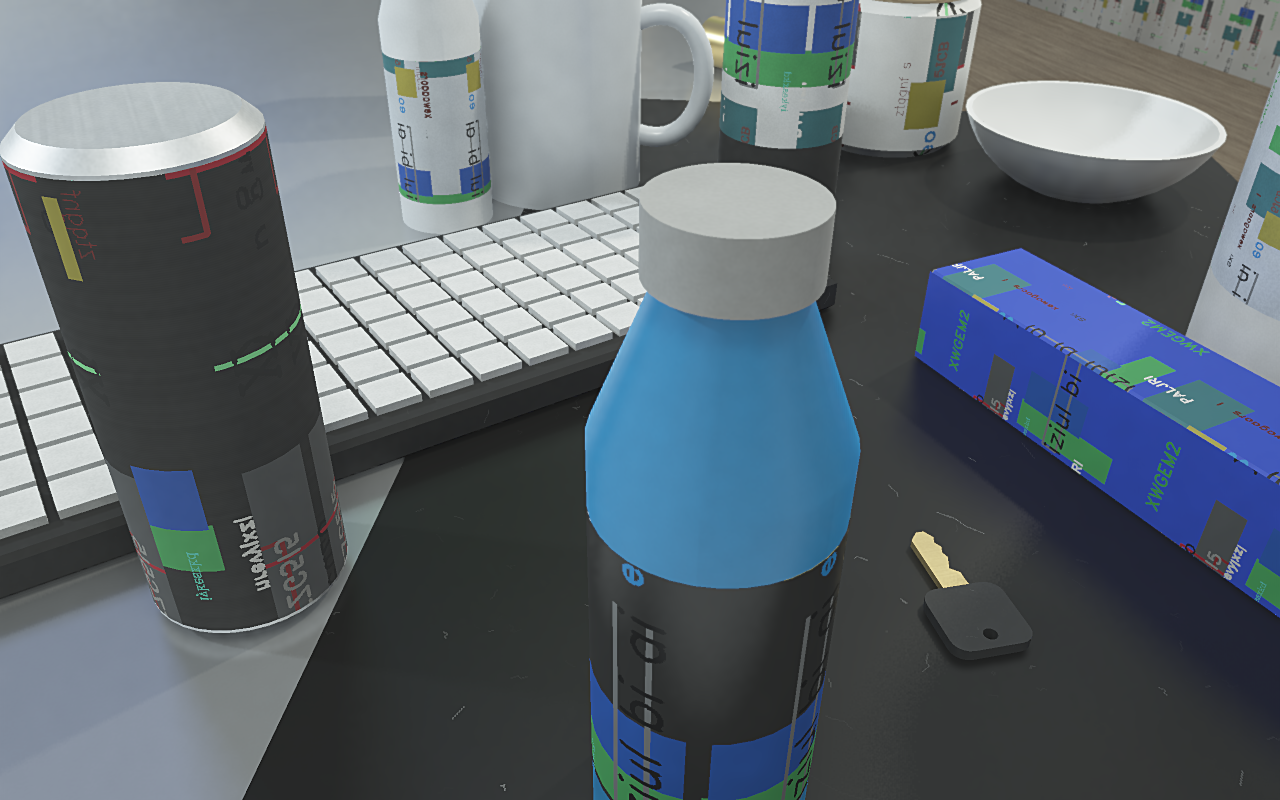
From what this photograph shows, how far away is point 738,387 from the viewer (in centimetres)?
15.7

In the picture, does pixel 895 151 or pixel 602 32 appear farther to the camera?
pixel 895 151

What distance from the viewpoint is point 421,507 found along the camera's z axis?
1.051 feet

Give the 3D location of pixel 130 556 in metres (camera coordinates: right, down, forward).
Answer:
(-0.149, 0.046, 0.301)

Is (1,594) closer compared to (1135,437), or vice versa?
(1,594)

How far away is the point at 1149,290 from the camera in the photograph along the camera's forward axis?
1.471 ft

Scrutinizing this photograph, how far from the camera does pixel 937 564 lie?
0.297m

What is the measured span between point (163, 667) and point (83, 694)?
0.019 metres

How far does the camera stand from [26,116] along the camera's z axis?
0.218m

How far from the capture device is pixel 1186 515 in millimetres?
303

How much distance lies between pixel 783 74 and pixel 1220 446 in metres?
0.253

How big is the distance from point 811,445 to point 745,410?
0.013m

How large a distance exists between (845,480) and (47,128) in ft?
0.577

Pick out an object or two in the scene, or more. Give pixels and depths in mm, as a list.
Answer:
- mug (575, 95): 484 mm
- can (186, 341): 224 mm

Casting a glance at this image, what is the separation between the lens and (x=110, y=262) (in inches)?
8.31

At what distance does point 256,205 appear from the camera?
0.225m

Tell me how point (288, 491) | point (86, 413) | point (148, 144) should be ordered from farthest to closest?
point (86, 413)
point (288, 491)
point (148, 144)

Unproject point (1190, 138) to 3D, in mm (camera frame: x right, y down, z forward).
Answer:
(289, -137, 540)
